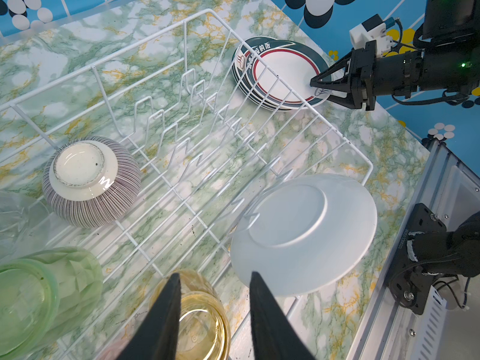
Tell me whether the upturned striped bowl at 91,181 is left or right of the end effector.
left
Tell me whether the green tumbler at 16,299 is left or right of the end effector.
left
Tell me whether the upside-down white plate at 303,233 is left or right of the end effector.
right
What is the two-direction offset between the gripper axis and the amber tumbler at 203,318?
0.8cm left and 10.0cm down
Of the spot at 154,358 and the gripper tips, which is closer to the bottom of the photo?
the spot at 154,358
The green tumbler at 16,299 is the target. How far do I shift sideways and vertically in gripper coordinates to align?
14.4cm left and 6.1cm down
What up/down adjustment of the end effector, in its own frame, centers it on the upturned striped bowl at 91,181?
2.3cm down
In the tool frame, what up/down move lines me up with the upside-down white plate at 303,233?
6.1cm down
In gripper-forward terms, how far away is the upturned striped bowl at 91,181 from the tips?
12.9cm
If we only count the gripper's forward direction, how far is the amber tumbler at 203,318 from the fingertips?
3.9cm
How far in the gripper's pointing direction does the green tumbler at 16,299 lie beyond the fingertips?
3.2cm
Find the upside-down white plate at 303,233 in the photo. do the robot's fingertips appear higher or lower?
lower
